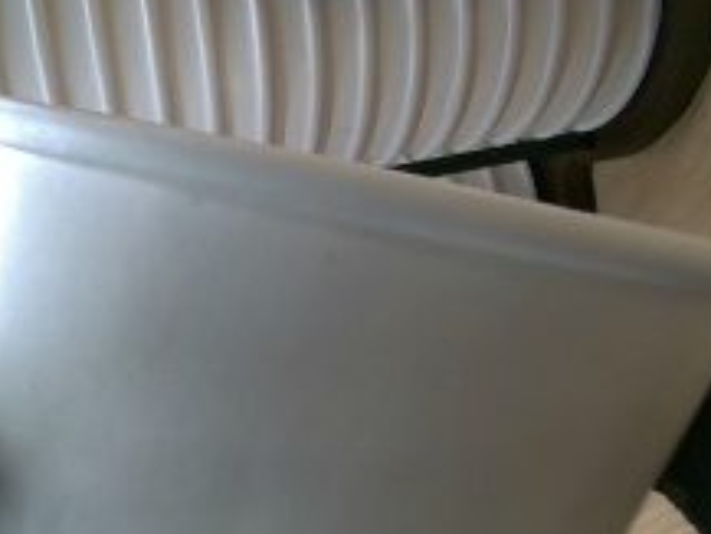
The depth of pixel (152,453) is 56 millimetres.
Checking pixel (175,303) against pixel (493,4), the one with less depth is pixel (175,303).
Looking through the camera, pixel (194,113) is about 189 millimetres away.
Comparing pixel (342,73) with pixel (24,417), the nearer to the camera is pixel (24,417).
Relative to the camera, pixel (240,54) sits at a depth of 186 millimetres.
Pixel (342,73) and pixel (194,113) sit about 41 millimetres from each other.
